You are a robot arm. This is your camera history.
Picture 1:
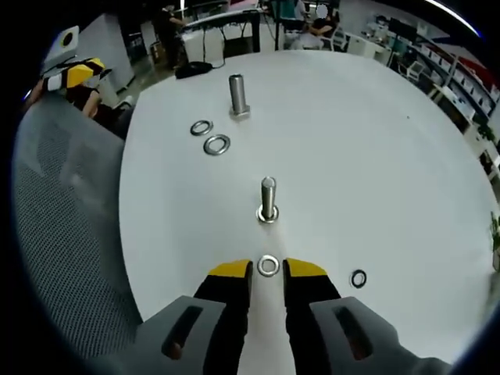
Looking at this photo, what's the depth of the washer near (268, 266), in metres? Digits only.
0.130
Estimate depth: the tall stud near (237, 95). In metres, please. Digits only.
0.197
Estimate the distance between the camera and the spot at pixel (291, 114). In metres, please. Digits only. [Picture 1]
0.232
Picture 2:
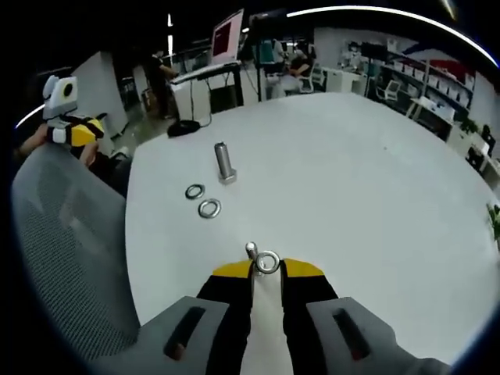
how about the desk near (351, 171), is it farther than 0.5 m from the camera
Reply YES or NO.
NO.
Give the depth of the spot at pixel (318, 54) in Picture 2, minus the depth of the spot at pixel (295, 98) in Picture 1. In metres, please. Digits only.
3.476
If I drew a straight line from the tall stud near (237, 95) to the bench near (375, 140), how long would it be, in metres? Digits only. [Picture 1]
0.216
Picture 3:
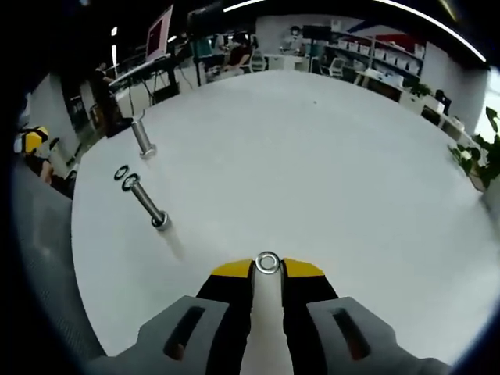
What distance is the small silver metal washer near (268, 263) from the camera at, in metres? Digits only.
0.123
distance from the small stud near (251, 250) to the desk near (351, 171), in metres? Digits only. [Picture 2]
0.246
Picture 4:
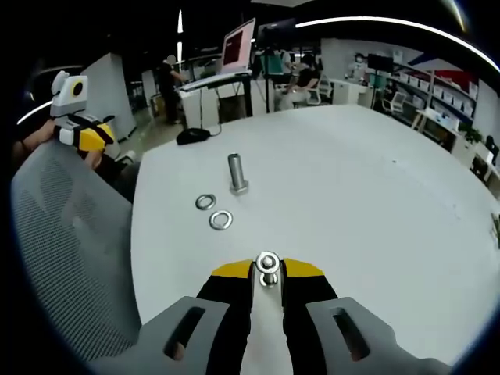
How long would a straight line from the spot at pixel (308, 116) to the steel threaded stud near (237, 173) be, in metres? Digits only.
0.471
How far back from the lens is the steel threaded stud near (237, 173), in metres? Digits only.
0.252
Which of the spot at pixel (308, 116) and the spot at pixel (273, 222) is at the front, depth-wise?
spot at pixel (273, 222)
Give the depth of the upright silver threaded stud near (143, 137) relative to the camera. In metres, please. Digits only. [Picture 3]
0.206
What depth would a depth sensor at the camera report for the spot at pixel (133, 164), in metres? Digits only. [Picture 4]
0.698
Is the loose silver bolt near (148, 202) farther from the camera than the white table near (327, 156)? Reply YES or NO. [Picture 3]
NO.
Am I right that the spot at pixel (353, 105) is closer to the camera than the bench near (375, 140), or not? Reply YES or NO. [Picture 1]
NO.
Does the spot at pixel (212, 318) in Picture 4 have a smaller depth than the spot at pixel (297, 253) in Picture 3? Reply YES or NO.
YES.
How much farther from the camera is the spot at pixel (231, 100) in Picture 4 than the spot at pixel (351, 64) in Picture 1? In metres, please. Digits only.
1.641
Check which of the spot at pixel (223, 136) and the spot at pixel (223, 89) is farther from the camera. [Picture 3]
spot at pixel (223, 89)
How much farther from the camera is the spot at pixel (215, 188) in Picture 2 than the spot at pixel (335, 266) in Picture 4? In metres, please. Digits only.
0.097
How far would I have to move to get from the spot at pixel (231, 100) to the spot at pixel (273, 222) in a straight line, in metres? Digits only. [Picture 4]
2.264
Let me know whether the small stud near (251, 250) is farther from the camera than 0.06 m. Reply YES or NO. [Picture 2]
YES.
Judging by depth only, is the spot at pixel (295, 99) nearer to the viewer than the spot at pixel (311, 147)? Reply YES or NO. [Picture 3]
NO.
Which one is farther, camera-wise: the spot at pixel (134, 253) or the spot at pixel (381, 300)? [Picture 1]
spot at pixel (134, 253)
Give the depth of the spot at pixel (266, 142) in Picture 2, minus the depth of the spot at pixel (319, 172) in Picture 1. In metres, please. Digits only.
0.183
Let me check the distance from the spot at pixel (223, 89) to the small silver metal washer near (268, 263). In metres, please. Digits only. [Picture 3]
0.536
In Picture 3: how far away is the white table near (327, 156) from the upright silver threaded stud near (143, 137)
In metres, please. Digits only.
0.283
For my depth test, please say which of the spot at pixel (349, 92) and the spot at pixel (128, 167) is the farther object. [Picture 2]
spot at pixel (349, 92)
